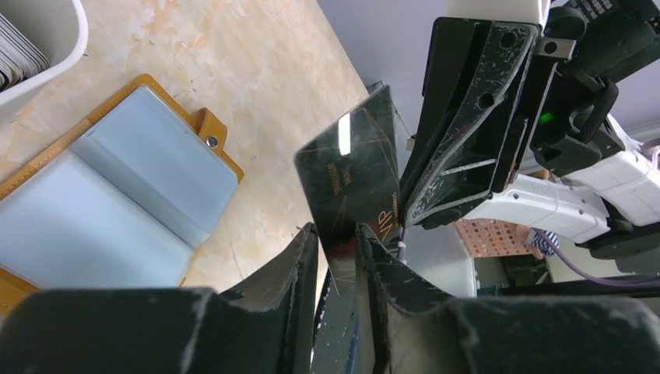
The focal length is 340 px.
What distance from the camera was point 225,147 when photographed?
28.2cm

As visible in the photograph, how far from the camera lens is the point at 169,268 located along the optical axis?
20.3cm

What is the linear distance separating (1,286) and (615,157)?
1.470 feet

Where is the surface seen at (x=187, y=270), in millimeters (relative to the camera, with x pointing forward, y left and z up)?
(220, 97, -55)

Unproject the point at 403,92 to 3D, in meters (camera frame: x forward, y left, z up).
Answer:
(0.675, -0.136, 0.190)

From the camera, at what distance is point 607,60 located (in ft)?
0.746

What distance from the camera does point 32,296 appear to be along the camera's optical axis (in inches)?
1.30

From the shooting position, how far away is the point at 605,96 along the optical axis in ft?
0.819

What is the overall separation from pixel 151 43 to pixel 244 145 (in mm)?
104

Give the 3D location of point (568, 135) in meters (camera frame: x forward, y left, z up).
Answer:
(0.272, -0.191, 0.042)

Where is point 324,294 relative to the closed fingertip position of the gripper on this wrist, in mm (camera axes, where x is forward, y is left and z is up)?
(198, 11, -91)

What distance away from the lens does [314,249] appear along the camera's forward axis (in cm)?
13.1

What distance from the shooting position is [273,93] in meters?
0.360

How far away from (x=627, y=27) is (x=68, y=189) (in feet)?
1.117

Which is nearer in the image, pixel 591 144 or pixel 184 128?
pixel 184 128

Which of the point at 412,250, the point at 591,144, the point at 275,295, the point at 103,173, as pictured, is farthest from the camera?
the point at 412,250

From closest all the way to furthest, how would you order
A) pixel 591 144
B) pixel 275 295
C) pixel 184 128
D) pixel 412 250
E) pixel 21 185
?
pixel 275 295 < pixel 21 185 < pixel 184 128 < pixel 591 144 < pixel 412 250

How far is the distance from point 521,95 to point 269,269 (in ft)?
0.627

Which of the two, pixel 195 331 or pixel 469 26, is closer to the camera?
pixel 195 331

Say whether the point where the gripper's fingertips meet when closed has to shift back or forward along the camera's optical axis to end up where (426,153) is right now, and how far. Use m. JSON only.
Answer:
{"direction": "forward", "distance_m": 0.035}

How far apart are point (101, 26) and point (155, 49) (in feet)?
0.119

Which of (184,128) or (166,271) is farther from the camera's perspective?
(184,128)

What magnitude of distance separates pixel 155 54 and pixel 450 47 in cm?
20.8

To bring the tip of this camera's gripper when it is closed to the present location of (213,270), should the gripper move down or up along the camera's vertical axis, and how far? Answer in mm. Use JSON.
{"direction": "down", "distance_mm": 41}

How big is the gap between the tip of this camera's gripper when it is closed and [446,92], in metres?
0.106

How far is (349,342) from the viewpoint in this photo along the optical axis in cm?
35.6

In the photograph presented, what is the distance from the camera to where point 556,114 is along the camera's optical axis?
0.277 m
